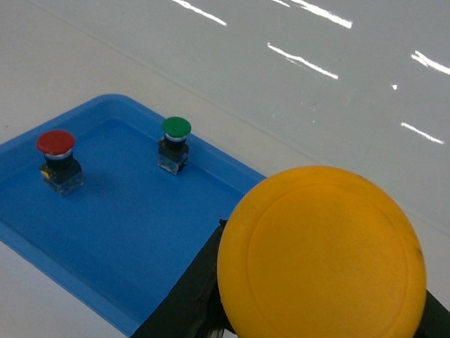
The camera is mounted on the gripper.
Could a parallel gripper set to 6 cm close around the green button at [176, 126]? yes
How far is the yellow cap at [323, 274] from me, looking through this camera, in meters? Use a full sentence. The estimated depth of the yellow cap at [323, 274] from the camera is 0.064 m.
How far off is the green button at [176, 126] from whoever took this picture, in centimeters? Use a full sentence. The estimated depth of the green button at [176, 126] from the camera is 44.4 cm.
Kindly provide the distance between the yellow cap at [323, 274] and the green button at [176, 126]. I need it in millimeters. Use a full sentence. In the real scene, the yellow cap at [323, 274] and the green button at [176, 126] are separated by 401 mm, point to point.
